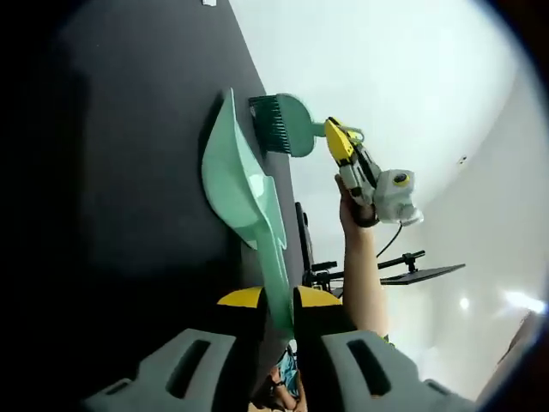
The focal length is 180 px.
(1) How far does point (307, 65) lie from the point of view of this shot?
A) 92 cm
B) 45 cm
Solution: B)
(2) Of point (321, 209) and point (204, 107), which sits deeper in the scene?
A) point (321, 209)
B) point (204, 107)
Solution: A)
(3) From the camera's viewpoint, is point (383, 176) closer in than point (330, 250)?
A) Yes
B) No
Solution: A)
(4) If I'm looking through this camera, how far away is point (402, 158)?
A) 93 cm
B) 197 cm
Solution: A)
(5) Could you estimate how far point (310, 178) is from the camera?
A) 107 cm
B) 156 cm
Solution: A)
